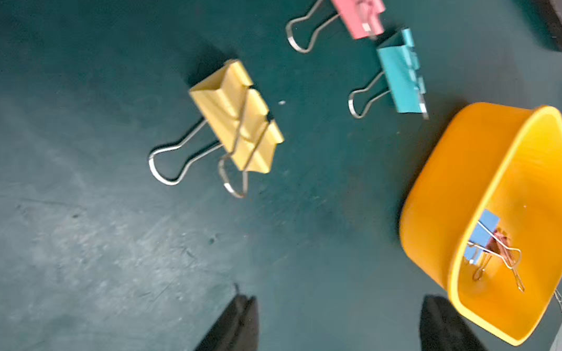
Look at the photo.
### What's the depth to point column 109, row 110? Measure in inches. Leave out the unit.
6

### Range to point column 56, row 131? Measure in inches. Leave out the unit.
6

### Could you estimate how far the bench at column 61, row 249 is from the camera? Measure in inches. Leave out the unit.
7

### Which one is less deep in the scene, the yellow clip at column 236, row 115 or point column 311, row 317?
yellow clip at column 236, row 115

